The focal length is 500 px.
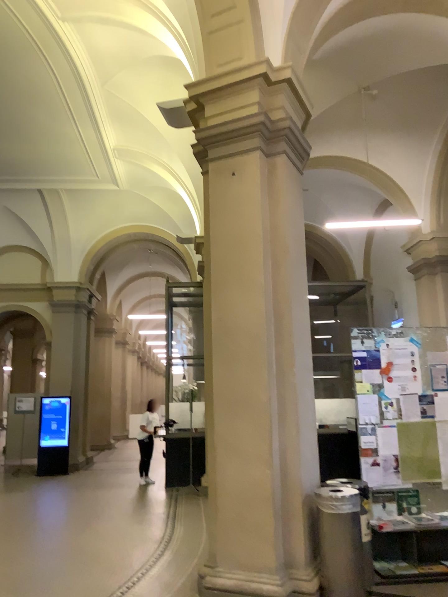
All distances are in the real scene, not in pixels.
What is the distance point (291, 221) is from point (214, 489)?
263cm

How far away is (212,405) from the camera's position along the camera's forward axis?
4527 mm

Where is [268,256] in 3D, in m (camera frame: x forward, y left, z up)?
(4.56, -0.40, 0.37)

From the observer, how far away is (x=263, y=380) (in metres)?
4.26

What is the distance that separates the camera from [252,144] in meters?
4.75

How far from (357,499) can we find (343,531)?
284 mm

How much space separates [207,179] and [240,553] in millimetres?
3360

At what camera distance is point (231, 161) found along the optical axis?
4.75 meters

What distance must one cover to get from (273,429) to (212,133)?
2.83 meters

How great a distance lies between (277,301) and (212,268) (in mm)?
696

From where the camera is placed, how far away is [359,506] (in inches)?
159

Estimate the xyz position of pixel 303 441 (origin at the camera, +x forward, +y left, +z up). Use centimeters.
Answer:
(447, -71, -130)

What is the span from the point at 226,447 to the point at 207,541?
2.84 ft

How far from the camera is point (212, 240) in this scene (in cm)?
475

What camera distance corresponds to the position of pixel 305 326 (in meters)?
4.75

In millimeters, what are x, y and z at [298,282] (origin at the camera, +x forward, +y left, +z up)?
(4801, -712, 141)

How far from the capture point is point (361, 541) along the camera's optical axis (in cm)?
397

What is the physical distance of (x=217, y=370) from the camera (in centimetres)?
452
